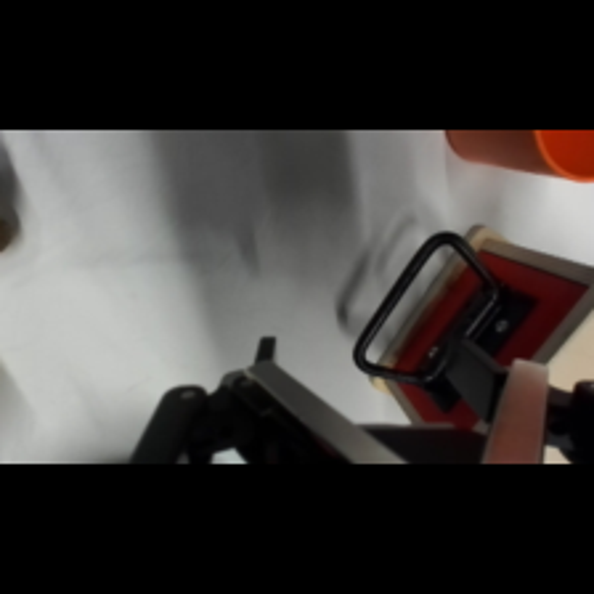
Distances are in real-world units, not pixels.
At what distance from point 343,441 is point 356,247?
0.576 ft

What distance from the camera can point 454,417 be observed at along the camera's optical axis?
7.77 inches

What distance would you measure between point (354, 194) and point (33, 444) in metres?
0.296

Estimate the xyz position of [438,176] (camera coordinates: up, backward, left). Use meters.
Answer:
(0.088, -0.225, -0.099)

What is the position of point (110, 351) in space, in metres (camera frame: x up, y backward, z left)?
(-0.035, -0.225, 0.132)

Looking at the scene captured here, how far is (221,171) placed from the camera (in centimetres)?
20.0

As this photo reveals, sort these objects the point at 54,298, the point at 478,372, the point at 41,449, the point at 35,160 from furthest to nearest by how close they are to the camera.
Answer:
the point at 41,449
the point at 54,298
the point at 35,160
the point at 478,372

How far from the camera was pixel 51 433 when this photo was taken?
23.7cm

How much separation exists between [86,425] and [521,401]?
0.903ft

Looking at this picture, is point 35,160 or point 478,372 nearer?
point 478,372

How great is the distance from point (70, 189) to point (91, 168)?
0.059 ft

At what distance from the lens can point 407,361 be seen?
0.252 metres

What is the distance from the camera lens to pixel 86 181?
0.619 ft

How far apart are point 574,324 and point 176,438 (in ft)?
0.598

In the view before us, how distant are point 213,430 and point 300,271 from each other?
0.147 meters

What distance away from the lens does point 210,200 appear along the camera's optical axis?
0.669 ft

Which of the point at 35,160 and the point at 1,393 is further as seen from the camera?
the point at 1,393

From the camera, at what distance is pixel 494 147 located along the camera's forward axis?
7.24 inches

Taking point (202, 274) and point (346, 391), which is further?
point (346, 391)

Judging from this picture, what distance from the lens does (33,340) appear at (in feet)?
0.699

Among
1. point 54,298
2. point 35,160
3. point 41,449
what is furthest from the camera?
point 41,449

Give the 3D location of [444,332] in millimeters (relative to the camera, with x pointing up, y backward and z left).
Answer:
(-23, -234, -106)

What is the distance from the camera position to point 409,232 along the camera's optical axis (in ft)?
0.771
